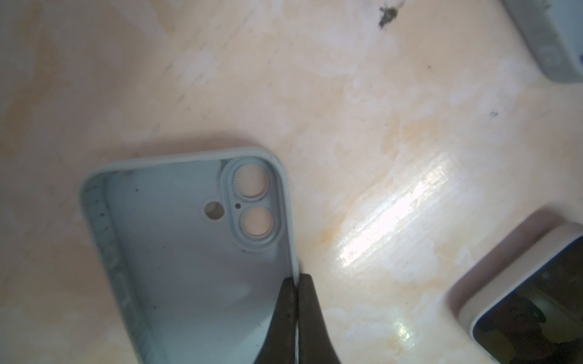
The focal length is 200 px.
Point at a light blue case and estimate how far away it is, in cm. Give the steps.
Pixel: (195, 276)
Opposite edges: (105, 272), (294, 247)
Size in the image = sqrt((294 - 105)**2 + (272 - 247)**2) = 191 px
Physical size ~ 8.2 cm
Depth = focal length * physical size / size in the image = 200 * 8.2 / 191 = 8.6 cm
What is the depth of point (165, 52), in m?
0.076
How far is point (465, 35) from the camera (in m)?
0.080
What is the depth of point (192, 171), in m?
0.084
